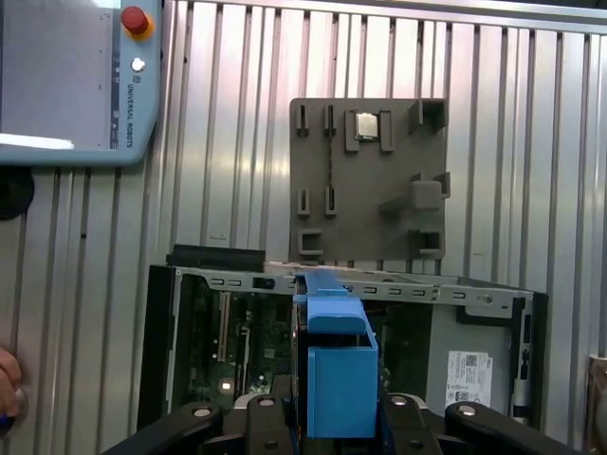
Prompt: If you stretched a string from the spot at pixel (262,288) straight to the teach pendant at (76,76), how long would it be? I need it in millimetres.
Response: Around 379 mm, point to point.

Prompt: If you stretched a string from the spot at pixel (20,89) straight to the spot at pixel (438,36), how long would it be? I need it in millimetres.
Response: Around 557 mm, point to point.

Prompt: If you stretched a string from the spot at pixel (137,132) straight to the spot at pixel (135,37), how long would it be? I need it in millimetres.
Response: Around 120 mm, point to point.

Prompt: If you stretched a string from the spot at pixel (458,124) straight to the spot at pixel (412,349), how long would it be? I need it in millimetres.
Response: Around 316 mm, point to point.

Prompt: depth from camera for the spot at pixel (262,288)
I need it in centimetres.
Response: Approximately 33.0 cm.

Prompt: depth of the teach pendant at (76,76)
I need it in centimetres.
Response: 47.1 cm from the camera.

